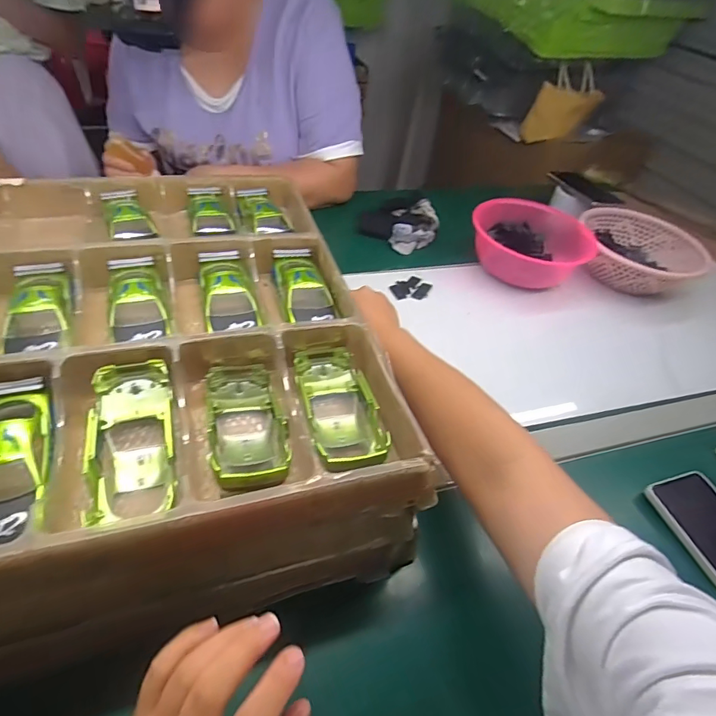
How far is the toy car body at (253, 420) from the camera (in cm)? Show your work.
Opposite edges: (243, 365), (251, 491)
True span ≈ 9.5 cm
Apparent span = √((251 - 243)² + (491 - 365)²) = 126 px
Focal length ≈ 450 px
Distance = focal length · true span / apparent span = 450 · 9.5 / 126 = 33.9 cm
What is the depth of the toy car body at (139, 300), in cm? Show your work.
Opposite edges: (139, 257), (139, 341)
True span ≈ 7.8 cm
Apparent span = 341 - 257 = 84 px
Distance = focal length · true span / apparent span = 450 · 7.8 / 84 = 41.8 cm
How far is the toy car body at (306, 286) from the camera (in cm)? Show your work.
Opposite edges: (291, 249), (314, 323)
True span ≈ 8.0 cm
Apparent span = √((314 - 291)² + (323 - 249)²) = 77 px
Distance = focal length · true span / apparent span = 450 · 8.0 / 77 = 46.8 cm
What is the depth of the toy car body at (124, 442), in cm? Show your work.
Opposite edges: (128, 363), (128, 519)
True span ≈ 11.1 cm
Apparent span = 519 - 363 = 156 px
Distance = focal length · true span / apparent span = 450 · 11.1 / 156 = 32.0 cm
